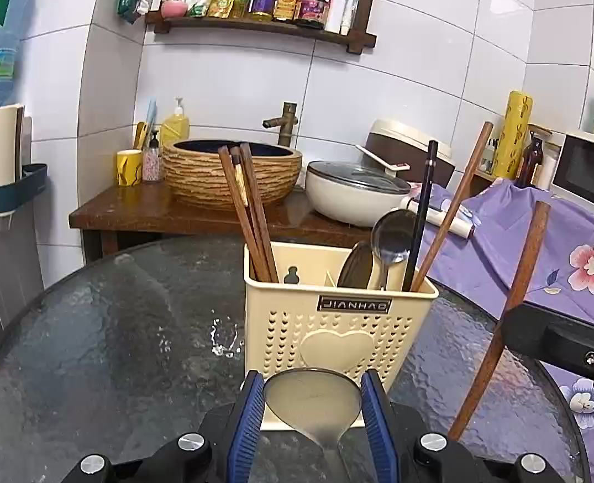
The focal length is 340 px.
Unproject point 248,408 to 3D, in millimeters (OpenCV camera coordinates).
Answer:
(-15, 50, 94)

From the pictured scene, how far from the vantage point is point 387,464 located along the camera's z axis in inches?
2.70

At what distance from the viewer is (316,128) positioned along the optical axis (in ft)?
3.784

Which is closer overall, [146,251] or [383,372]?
[383,372]

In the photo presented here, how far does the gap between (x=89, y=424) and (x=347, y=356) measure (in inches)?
9.65

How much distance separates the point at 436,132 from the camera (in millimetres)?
1191

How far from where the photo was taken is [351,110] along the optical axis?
1139mm

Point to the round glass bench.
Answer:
[94, 340]

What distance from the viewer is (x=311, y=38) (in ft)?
3.358

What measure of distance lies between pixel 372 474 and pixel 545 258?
813 millimetres

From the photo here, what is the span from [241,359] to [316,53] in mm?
1054

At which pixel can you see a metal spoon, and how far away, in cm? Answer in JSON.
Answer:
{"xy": [315, 406], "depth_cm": 11.7}

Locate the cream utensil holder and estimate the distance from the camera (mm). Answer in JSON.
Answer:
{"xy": [343, 340], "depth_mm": 237}

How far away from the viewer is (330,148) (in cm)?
118.7

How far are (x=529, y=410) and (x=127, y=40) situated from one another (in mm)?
1295

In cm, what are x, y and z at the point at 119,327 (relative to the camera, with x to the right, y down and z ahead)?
(-22.2, 10.0, 37.1)

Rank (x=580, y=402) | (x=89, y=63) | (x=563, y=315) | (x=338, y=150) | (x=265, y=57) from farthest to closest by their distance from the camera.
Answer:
(x=338, y=150) → (x=265, y=57) → (x=89, y=63) → (x=580, y=402) → (x=563, y=315)

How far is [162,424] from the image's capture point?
0.847 feet

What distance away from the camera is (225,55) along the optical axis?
1021mm

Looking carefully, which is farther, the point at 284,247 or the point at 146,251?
the point at 146,251
